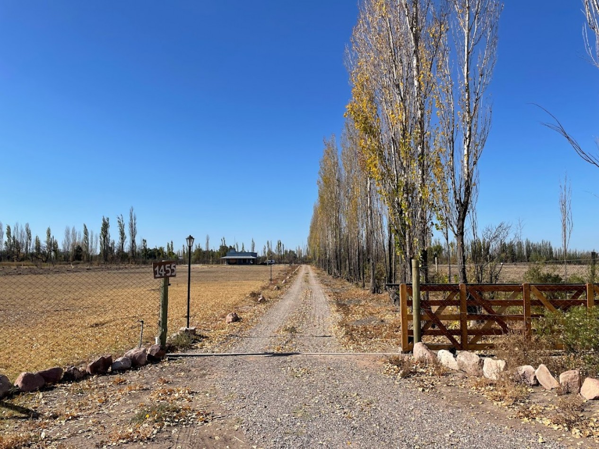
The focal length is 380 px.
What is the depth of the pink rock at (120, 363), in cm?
680.9
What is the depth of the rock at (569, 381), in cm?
477.3
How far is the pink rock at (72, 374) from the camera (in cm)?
627.0
